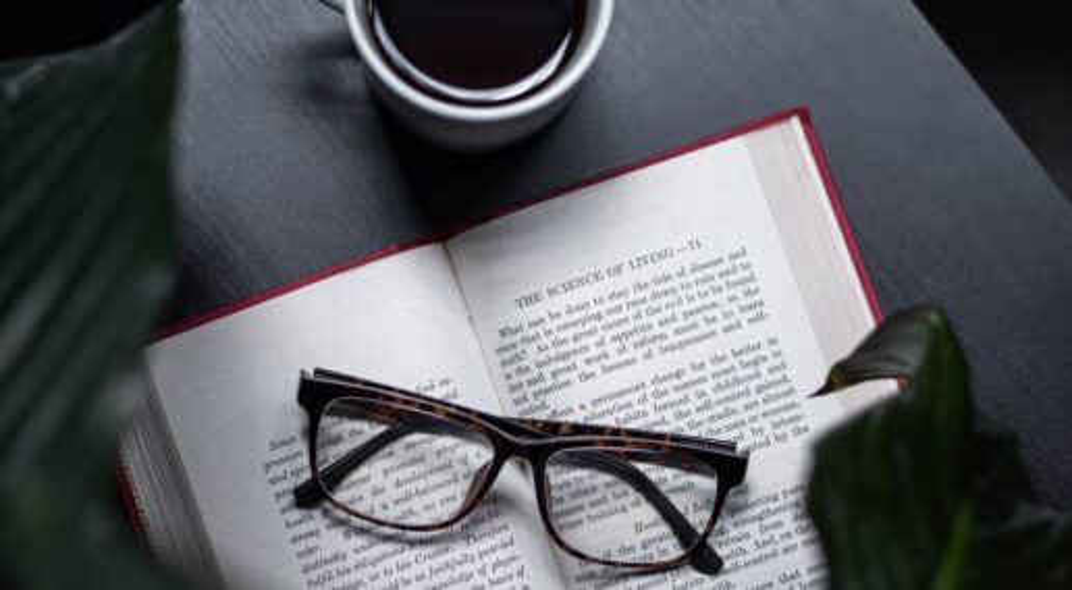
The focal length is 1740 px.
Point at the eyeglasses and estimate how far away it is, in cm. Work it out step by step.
Position in the image: (470, 453)
Opposite edges: (312, 437), (719, 507)
Apparent span = √((719 − 312)² + (507 − 437)²) = 413 px
Actual span ≈ 13.2 cm
Distance = focal length × actual span / apparent span = 1740 × 13.2 / 413 = 55.6 cm
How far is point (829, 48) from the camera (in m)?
0.566
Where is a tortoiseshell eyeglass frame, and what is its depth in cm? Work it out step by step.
Position in the image: (532, 451)
Opposite edges: (308, 414), (728, 493)
Apparent span = √((728 − 308)² + (493 − 414)²) = 427 px
Actual span ≈ 13.4 cm
Distance = focal length × actual span / apparent span = 1740 × 13.4 / 427 = 54.6 cm
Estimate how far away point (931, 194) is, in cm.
56.6
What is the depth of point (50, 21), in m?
0.608
